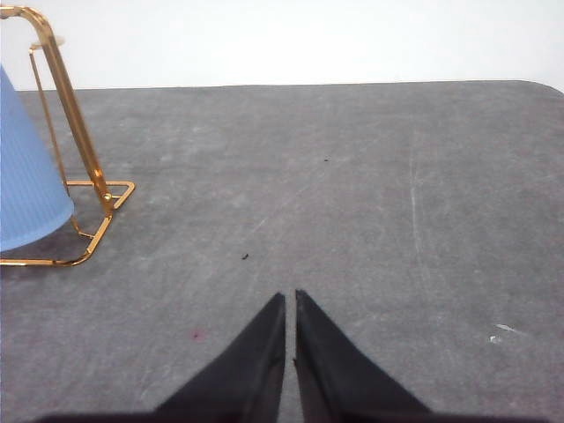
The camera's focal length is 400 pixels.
Between the point at <337, 114> and the rack at <77, 142>, the one that lies farther from the camera is the point at <337, 114>.
The point at <136, 288> appears at a camera distance of 287 millimeters.
Along the camera's viewing axis, the point at <493, 159> is 435 millimeters out.
From the viewpoint of this photo, the point at <448, 359> is 232 millimeters away.
The camera's distance to the point at <60, 250> comes out to 326 millimeters.
